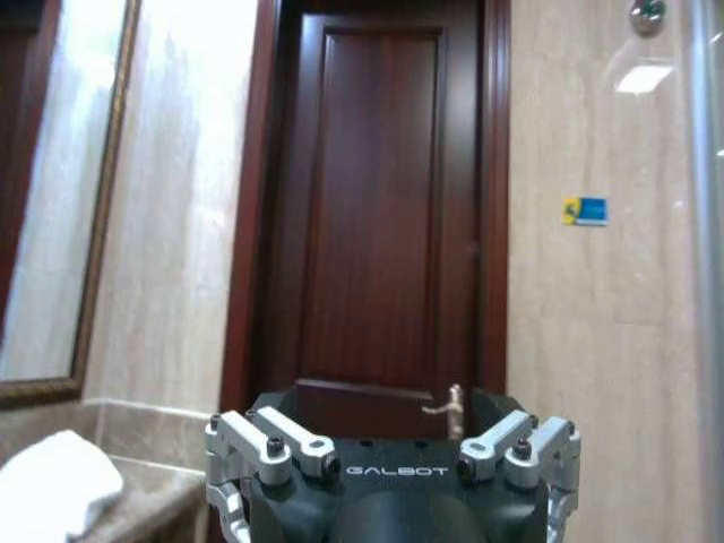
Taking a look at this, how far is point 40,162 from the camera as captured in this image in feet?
3.531

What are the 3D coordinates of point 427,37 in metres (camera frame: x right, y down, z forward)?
(0.193, -0.580, 1.200)

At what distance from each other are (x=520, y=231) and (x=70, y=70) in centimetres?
138.8

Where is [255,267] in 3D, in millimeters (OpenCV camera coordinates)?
(-327, -16, 1067)

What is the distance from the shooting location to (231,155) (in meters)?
1.113

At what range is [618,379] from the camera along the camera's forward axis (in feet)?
3.141

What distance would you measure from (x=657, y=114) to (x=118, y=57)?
158.0 cm

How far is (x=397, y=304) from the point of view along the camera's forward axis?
3.631 ft

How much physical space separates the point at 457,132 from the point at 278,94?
22.42 inches

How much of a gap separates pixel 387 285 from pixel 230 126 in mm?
604

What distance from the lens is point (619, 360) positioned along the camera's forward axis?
0.964 metres

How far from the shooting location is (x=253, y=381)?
1056 mm

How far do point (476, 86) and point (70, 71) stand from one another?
1.248m

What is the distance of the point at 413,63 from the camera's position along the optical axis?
119.6 centimetres

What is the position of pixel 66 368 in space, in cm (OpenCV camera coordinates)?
(-81.1, 18.9, 98.1)

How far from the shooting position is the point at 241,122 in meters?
1.124

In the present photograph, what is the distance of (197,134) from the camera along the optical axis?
1.127 meters

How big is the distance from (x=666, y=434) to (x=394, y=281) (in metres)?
0.764
